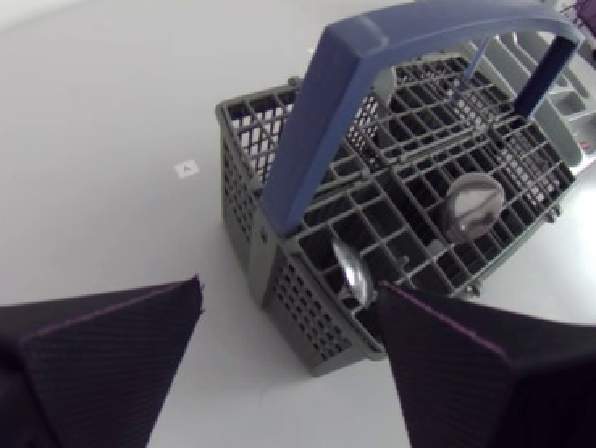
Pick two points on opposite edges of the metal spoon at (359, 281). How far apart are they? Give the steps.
Actual size ≈ 2.5 cm
Edge pixels: (344, 242), (368, 304)
Size in pixels = √((368 − 344)² + (304 − 242)²) = 66 px
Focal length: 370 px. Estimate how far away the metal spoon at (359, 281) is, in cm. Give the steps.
Distance from the camera = focal length × actual size ÷ size in pixels = 370 × 2.5 ÷ 66 = 14.0 cm
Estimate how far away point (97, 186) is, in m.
0.274
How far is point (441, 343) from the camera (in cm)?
6.2
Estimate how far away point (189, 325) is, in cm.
10.0
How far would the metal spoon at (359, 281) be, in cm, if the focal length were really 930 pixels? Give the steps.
Distance from the camera = focal length × actual size ÷ size in pixels = 930 × 2.5 ÷ 66 = 35.2 cm
